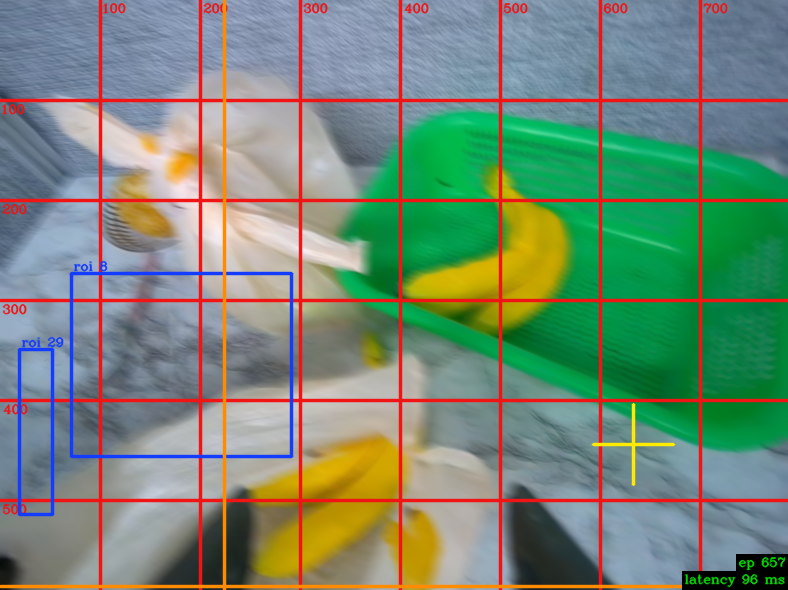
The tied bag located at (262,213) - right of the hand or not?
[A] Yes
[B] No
[B]
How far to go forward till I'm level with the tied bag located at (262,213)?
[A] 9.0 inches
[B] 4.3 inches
[A]
